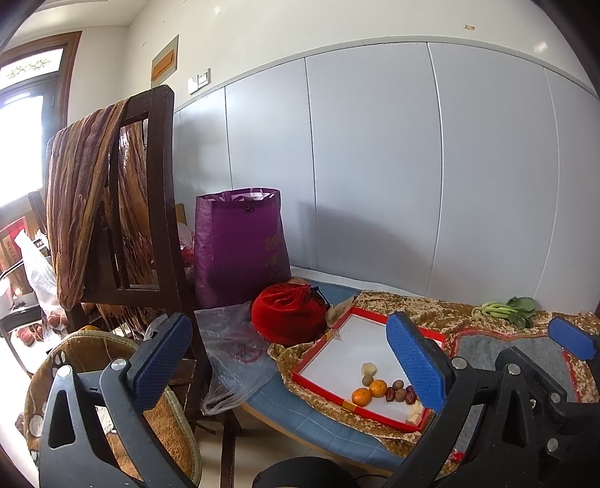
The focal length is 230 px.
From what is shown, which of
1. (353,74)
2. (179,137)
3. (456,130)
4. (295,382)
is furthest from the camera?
(179,137)

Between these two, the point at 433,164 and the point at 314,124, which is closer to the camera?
the point at 433,164

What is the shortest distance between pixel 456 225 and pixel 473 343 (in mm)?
314

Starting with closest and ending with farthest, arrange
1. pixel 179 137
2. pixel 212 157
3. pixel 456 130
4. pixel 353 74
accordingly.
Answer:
pixel 456 130 < pixel 353 74 < pixel 212 157 < pixel 179 137

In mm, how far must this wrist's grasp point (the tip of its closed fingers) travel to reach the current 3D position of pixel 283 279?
530

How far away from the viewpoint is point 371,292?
2.085ft

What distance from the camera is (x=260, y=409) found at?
1.153 feet

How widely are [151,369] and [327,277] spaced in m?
0.725

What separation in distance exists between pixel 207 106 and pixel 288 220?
66.6 cm

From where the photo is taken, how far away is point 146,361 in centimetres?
6.7

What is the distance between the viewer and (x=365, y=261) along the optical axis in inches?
27.87

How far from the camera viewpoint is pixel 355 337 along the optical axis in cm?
49.8

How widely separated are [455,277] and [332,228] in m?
0.424

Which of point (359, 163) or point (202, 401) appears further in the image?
point (359, 163)

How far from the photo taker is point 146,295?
340 millimetres

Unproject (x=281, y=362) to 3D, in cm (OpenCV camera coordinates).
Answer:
(-1.4, 22.9, 41.3)

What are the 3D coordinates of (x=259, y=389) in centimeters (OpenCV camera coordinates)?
(-5.7, 27.6, 38.1)

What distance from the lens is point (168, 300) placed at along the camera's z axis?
339 millimetres

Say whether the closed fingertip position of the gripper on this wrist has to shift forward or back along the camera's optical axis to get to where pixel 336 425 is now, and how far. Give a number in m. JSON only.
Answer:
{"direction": "forward", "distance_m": 0.162}

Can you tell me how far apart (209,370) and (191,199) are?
96.6cm

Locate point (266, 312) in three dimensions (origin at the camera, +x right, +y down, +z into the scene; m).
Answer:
(-0.048, 0.147, 0.492)

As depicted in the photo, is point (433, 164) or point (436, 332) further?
point (433, 164)

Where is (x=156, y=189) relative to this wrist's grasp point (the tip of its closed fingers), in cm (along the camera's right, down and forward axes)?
(-20.6, -12.2, 18.0)

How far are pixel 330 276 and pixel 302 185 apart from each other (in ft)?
1.051

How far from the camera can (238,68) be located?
2.360ft

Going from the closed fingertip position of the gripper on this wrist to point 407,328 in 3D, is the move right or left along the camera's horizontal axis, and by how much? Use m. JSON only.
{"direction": "right", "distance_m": 0.052}

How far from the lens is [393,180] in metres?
0.574
